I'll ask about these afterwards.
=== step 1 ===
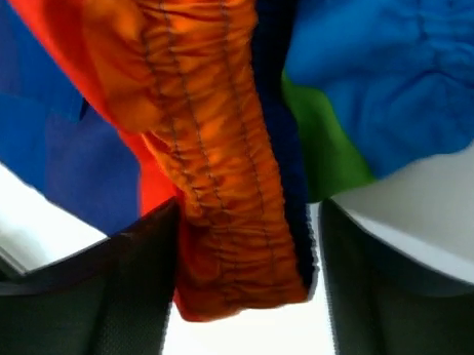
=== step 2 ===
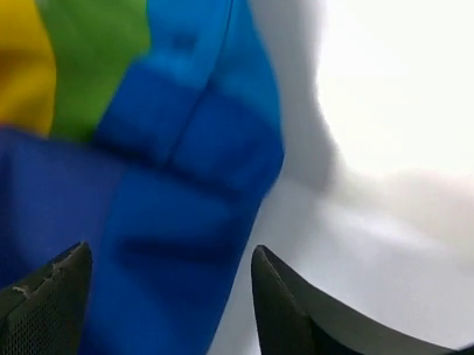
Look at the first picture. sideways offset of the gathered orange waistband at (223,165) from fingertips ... Left: 0.7cm.
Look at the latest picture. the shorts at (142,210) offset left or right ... Left: 1.1cm.
